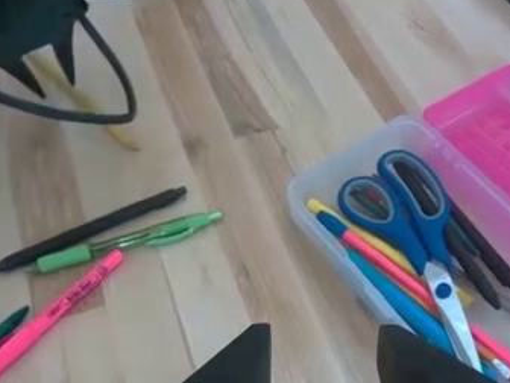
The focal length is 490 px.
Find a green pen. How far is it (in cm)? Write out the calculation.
Location: (161, 234)
Edge pixels: (32, 269), (222, 218)
Apparent size = √((222 - 32)² + (269 - 218)²) = 197 px
Actual size ≈ 13.7 cm
Depth = focal length · actual size / apparent size = 490 · 13.7 / 197 = 34.1 cm
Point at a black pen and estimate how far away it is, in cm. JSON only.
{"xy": [76, 234], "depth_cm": 35.1}
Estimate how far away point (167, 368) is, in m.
0.314
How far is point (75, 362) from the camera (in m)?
0.310
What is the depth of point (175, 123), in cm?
41.6
